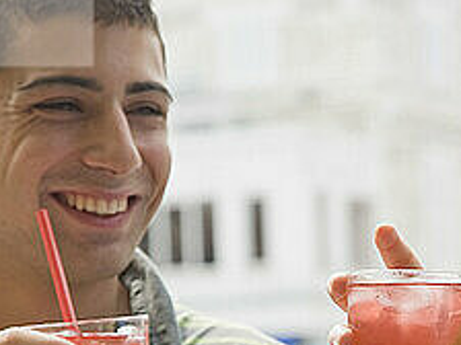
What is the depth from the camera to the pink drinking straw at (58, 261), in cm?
154.2
